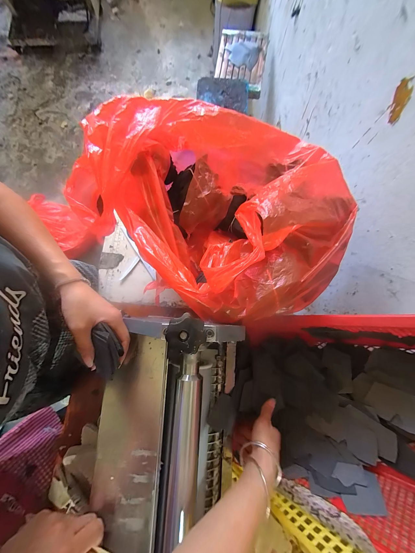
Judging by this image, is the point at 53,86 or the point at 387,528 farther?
the point at 53,86

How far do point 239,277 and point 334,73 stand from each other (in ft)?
2.422

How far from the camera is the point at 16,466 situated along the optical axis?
46.0 cm

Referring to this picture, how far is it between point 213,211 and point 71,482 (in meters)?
0.633

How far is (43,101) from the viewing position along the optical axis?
5.802 feet

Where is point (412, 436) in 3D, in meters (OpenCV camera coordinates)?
(0.312, 0.243, 0.304)

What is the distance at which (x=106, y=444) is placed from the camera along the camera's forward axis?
30.9 cm

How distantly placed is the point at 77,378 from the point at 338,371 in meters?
0.527

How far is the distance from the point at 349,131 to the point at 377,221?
27.3 cm

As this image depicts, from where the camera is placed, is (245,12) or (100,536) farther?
(245,12)

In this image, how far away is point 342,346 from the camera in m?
0.396

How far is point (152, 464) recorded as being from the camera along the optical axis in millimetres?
302

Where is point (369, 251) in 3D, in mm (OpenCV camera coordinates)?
(366, -56, 452)

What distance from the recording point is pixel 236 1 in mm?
1539

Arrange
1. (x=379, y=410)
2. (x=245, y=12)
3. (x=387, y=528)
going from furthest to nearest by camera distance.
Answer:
1. (x=245, y=12)
2. (x=379, y=410)
3. (x=387, y=528)

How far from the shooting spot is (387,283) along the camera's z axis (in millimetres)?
408

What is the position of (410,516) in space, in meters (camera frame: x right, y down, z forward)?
(0.278, 0.328, 0.274)

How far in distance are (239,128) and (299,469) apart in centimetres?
65.5

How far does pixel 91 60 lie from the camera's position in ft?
5.971

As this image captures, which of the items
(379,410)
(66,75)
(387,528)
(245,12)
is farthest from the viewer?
(66,75)

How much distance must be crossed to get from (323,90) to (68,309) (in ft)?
3.127

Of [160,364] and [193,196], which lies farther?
[193,196]

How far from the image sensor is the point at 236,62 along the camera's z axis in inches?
44.27
